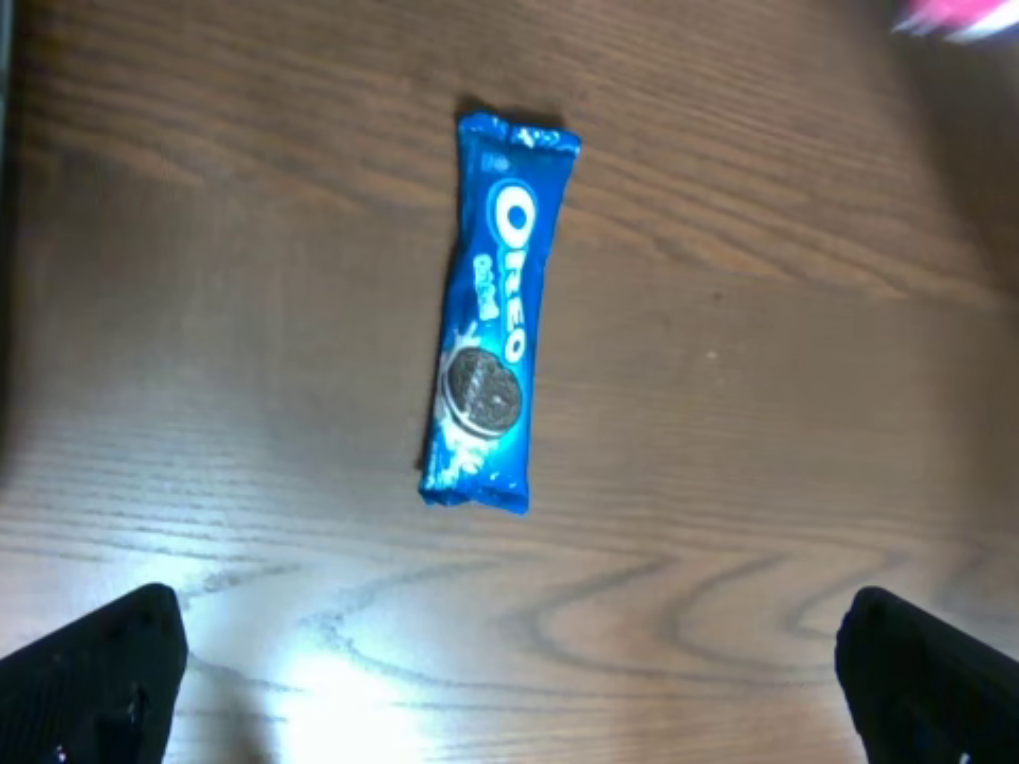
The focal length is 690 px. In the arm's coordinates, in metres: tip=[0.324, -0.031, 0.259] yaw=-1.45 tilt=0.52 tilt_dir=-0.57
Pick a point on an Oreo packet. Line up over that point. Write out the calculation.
Oreo packet: pixel (516, 158)
Spot straight below the gripper: (320, 414)
Error right in the image ≈ 0.092 m
Error up in the image ≈ 0.129 m
Image right, in the arm's axes = (cos(yaw), sin(yaw)) = (cos(-1.45), sin(-1.45)) = (0.121, -0.993)
Image up, in the arm's axes = (-sin(yaw), cos(yaw)) = (0.993, 0.121)
Move = error right × image right + error up × image up = 0.092 × (0.121, -0.993) + 0.129 × (0.993, 0.121) = (0.139, -0.076) m
New position = tip + move = (0.324, -0.031) + (0.139, -0.076) = (0.463, -0.107) m
Length of the move = √(0.139² + (-0.076)²) = 0.158 m
Lined up already (within 0.02 m)? 0.158 ≥ 0.02, so no
